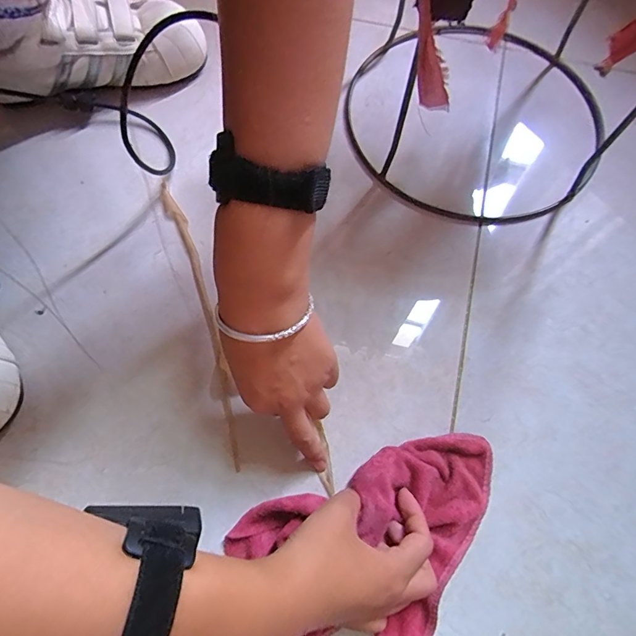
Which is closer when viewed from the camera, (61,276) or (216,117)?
(61,276)

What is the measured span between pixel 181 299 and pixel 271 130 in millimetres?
224

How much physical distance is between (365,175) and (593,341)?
0.878 ft

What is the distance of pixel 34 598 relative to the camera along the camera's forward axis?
16.0cm

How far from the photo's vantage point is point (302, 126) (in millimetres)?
202

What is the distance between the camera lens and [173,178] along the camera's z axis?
433 millimetres

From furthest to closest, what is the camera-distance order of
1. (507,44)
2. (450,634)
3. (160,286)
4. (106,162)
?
(507,44) > (106,162) > (160,286) > (450,634)

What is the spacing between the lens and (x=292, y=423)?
285 mm

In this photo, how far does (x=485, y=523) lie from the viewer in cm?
32.5

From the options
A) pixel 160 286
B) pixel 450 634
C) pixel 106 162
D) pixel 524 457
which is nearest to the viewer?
pixel 450 634

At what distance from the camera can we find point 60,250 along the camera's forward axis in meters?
0.40

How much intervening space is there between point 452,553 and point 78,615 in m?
0.25

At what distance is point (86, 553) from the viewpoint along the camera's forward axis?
0.18 metres

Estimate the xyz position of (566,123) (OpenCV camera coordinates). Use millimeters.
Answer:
(292, -229, 497)

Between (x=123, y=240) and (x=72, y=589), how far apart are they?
1.034 ft

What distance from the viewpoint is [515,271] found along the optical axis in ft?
1.33

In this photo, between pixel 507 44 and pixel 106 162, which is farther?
pixel 507 44

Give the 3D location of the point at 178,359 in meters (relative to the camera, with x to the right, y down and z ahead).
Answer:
(-0.122, 0.036, 0.368)

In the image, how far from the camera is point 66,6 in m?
0.40

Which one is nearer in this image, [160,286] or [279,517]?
[279,517]

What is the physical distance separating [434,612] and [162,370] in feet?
0.91

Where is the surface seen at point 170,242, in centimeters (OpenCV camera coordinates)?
(-14.3, -7.3, 40.9)

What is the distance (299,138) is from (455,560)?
304mm
